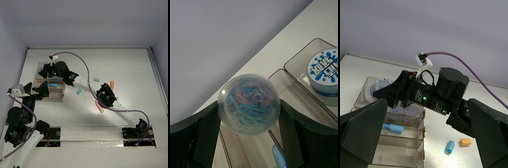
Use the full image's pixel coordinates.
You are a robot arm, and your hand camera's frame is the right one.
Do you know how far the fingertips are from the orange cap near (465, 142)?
16.7 in
